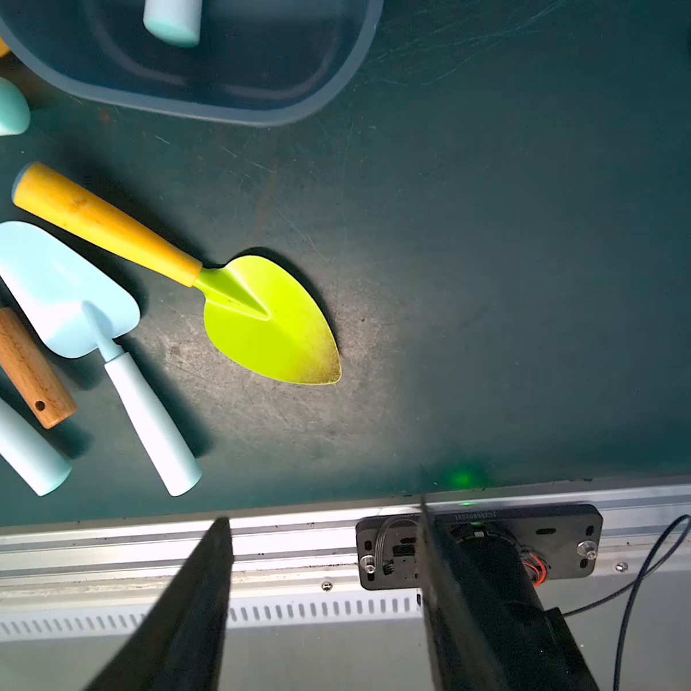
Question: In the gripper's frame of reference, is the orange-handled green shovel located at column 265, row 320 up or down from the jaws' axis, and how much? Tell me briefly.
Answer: Shift 2.6 cm down.

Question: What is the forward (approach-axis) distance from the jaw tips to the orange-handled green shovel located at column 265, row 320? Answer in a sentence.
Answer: Along where the gripper points, the separation between its tips and the orange-handled green shovel located at column 265, row 320 is 17.6 cm.

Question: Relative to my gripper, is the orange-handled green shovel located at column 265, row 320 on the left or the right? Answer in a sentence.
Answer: With respect to the fingers, the orange-handled green shovel located at column 265, row 320 is located on the left.

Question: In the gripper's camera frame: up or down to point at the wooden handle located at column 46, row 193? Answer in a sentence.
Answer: As shown by the wrist cam, the gripper reaches the wooden handle located at column 46, row 193 in aim by moving up.

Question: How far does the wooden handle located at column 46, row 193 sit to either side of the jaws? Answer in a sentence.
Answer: In the left-right direction, the wooden handle located at column 46, row 193 is displaced from the claw by 15.1 cm left.

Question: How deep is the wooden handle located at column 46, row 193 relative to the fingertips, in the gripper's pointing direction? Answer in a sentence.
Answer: The gripper's remaining advance to be level with the wooden handle located at column 46, row 193 is 15.2 cm.

